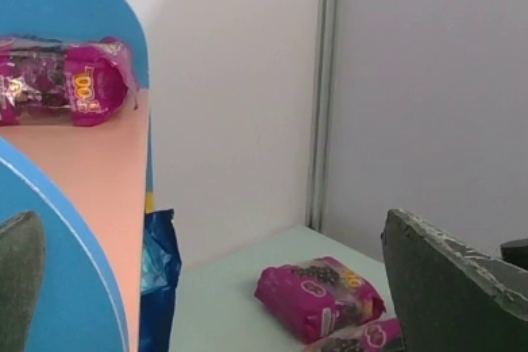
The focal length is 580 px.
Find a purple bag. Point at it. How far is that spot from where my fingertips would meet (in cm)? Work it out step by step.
Where the fingertips would meet: at (212, 224), depth ≈ 14.9 cm
Purple bag: at (322, 300), depth ≈ 86.2 cm
Forward = object depth - fingertip depth = 86.2 - 14.9 = 71.3 cm
Right of the fingertips ≈ 15.5 cm
Down from the fingertips ≈ 19.8 cm
Distance = √(forward² + right² + down²) = √(71.3² + 15.5² + 19.8²) = 75.6 cm
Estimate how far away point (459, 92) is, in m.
0.940
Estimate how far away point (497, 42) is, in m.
0.874
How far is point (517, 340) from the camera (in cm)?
8.3
